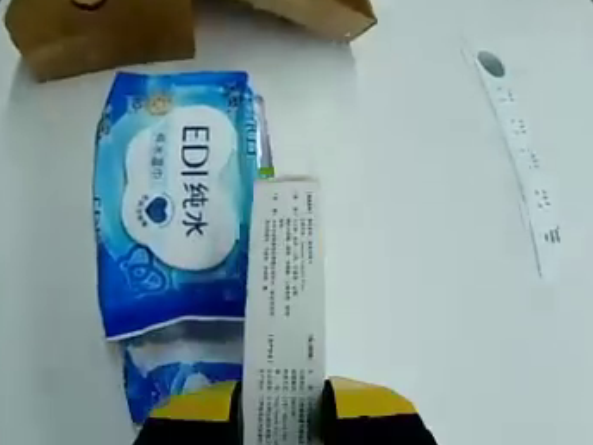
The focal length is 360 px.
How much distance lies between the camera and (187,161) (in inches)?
8.73

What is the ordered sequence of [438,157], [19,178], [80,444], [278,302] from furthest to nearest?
[438,157] → [19,178] → [80,444] → [278,302]

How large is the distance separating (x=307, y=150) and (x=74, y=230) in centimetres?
19.0

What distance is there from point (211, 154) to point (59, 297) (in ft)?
0.503

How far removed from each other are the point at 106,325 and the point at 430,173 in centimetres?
27.4

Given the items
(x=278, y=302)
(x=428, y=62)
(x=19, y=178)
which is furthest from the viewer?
(x=428, y=62)

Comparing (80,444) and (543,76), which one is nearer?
(80,444)

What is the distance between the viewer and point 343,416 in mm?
85

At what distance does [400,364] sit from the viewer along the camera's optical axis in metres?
0.250

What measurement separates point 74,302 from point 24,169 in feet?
0.401

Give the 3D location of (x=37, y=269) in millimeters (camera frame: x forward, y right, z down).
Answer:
(221, -194, 36)

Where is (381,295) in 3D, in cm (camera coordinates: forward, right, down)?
(26.2, 6.4, 5.4)

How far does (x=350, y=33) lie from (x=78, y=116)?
0.809 ft

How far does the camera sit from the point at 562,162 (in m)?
0.341

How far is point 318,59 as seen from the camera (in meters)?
0.311

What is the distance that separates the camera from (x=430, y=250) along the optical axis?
0.915ft

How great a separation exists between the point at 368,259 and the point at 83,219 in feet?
0.708

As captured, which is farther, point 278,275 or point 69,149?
point 69,149

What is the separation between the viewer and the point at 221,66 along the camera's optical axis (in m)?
0.292

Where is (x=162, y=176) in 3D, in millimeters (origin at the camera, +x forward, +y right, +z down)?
(216, -84, -29)

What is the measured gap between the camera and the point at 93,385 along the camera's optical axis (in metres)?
0.209

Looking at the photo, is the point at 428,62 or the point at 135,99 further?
the point at 428,62

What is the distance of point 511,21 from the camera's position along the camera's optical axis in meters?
0.404
